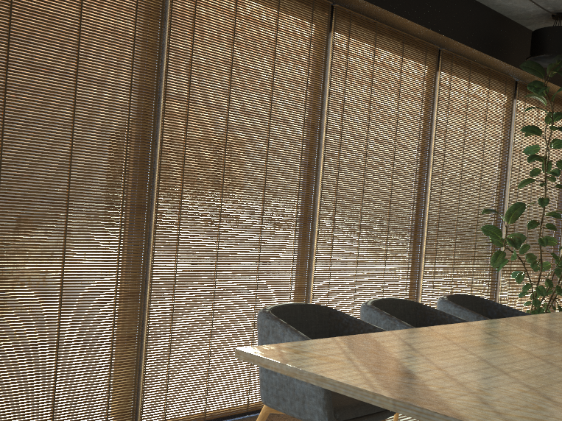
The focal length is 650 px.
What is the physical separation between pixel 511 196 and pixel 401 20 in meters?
2.75

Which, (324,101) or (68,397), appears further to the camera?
(324,101)

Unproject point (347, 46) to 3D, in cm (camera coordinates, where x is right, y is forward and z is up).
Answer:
(51, 512, 128)

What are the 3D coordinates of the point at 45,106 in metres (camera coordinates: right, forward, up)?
(-1.25, 3.47, 0.55)

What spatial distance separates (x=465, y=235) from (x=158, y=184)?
142 inches

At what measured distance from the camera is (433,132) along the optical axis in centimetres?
604

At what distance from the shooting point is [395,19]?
5249 mm

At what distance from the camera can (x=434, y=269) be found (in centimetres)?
613

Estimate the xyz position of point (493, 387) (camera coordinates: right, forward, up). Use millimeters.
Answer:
(720, 2211, -602)

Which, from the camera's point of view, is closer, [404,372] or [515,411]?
[515,411]

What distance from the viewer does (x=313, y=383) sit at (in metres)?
2.20

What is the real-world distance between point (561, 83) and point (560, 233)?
1.87m

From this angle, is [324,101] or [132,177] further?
[324,101]

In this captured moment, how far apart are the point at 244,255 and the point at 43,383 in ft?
5.11

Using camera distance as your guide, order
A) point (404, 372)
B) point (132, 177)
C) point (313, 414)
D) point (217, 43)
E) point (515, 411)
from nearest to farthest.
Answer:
1. point (515, 411)
2. point (404, 372)
3. point (313, 414)
4. point (132, 177)
5. point (217, 43)

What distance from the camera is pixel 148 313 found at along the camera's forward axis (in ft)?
13.1

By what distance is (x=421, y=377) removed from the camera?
7.43 feet

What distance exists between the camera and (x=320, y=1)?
4881 mm

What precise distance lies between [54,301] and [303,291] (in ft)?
6.46

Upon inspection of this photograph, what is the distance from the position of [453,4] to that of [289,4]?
176 centimetres

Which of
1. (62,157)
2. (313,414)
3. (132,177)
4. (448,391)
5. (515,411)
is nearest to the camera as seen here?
(515,411)

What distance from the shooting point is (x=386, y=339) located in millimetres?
2948

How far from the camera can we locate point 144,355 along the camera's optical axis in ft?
13.0
